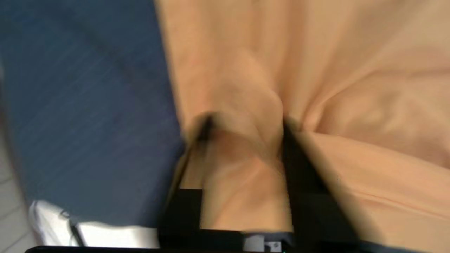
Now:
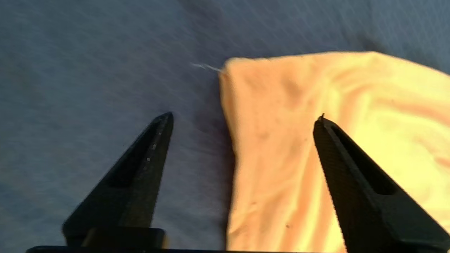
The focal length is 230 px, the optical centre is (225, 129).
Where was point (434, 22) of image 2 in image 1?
out of view
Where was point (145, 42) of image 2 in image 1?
out of view
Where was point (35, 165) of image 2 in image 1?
out of view
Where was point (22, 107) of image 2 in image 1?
out of view
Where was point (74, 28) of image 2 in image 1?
out of view
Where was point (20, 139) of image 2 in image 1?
out of view
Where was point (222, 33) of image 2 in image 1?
out of view
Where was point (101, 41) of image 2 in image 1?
out of view
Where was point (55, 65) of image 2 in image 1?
out of view
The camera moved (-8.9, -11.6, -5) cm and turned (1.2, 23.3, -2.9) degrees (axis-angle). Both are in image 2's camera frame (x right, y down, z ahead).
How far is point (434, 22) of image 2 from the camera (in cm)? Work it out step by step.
Same point in image 1: out of view, so can't triangulate
Depth ≈ 17.1 cm
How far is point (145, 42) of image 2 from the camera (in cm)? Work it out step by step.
Same point in image 1: out of view, so can't triangulate
Depth ≈ 11.5 cm
